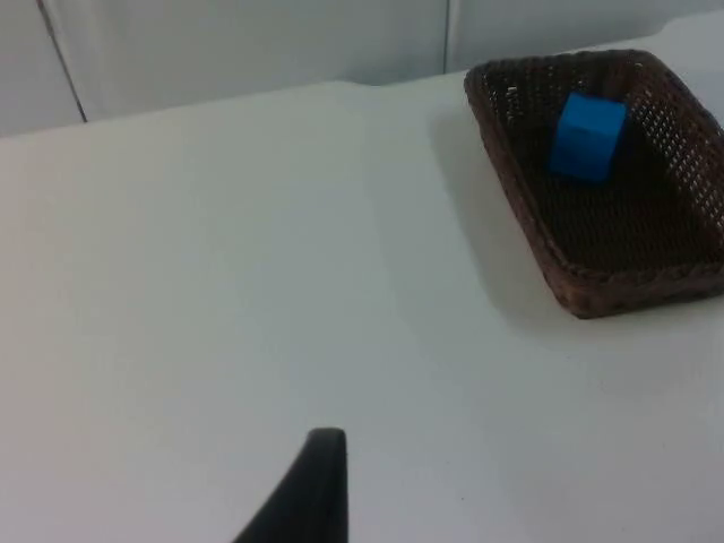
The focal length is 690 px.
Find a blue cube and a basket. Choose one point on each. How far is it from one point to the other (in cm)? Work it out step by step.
Blue cube: pixel (588, 136), depth ~ 57.8 cm
Basket: pixel (600, 229), depth ~ 58.3 cm
Gap in the image plane ~ 7.7 cm
Depth gap = 58.3 - 57.8 = 0.5 cm
Distance = sqrt(gap in the image plane**2 + depth gap**2) = sqrt(7.7**2 + 0.5**2) = 7.7 cm
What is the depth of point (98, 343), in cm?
52.1
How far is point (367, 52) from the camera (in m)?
0.76
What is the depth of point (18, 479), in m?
0.45
